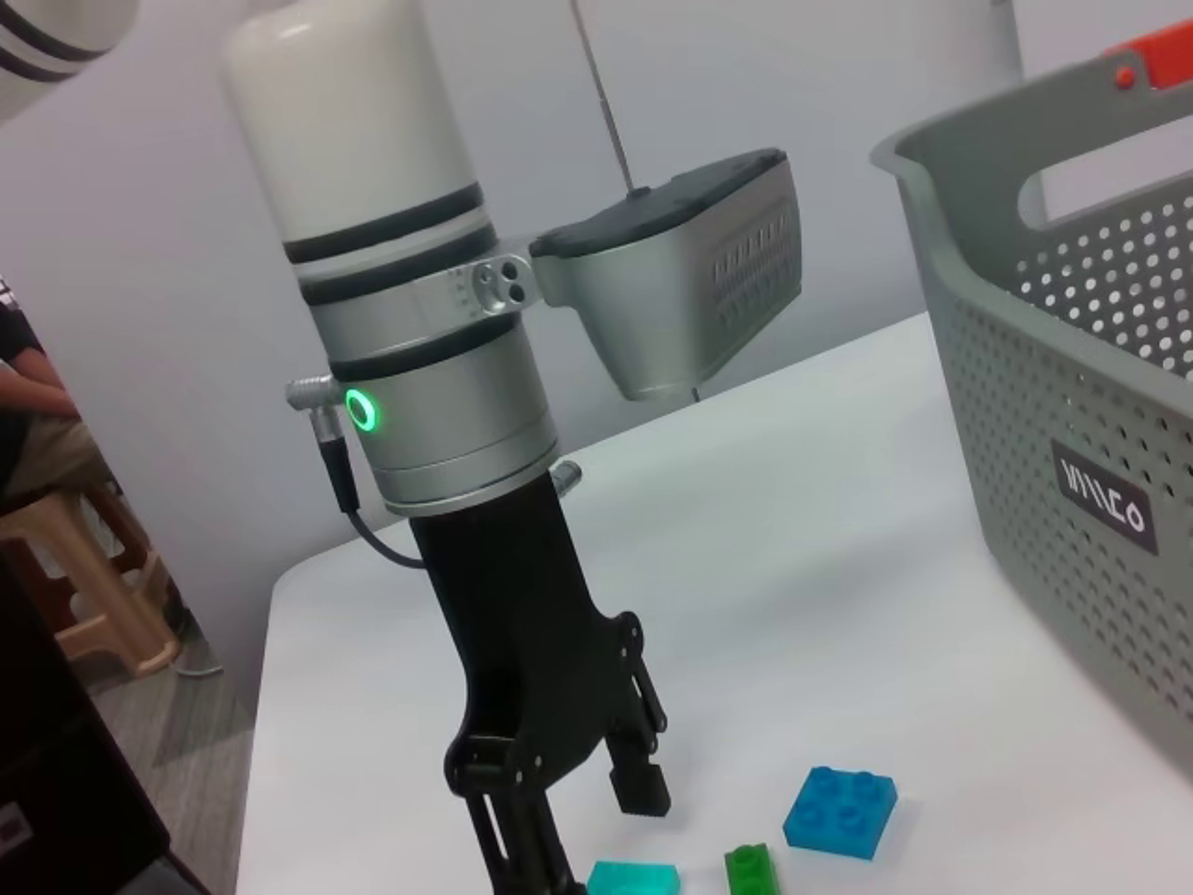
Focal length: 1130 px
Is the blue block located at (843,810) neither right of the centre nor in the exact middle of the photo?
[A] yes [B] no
[B] no
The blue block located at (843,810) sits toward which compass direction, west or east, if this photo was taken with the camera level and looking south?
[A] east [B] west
[B] west
